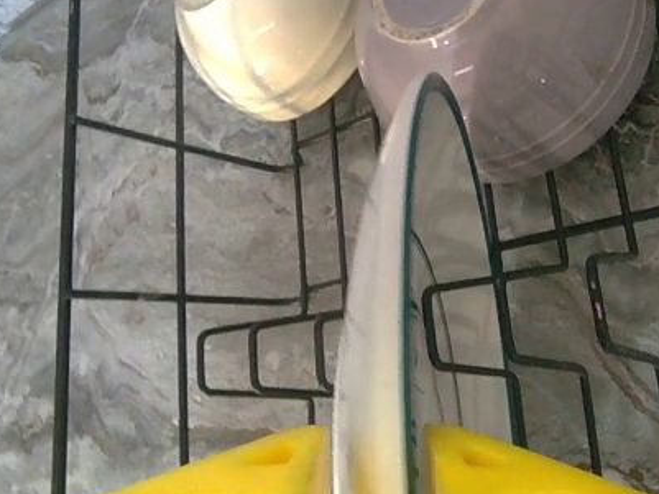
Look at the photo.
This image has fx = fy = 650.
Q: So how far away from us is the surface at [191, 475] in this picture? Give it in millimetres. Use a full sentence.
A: The camera sees the surface at [191, 475] at a depth of 76 millimetres.
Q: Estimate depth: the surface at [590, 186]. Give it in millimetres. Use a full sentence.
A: Measured from the camera, the surface at [590, 186] is 256 millimetres away.
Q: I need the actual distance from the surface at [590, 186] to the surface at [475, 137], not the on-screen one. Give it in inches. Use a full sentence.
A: Measured point to point, the surface at [590, 186] and the surface at [475, 137] are 3 inches apart.
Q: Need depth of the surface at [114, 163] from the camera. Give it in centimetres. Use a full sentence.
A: From where the picture was taken, the surface at [114, 163] is about 48 centimetres away.
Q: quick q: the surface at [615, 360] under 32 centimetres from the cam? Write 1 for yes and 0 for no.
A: 1
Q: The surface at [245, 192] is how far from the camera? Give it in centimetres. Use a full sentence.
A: The surface at [245, 192] sits 38 centimetres from the camera.
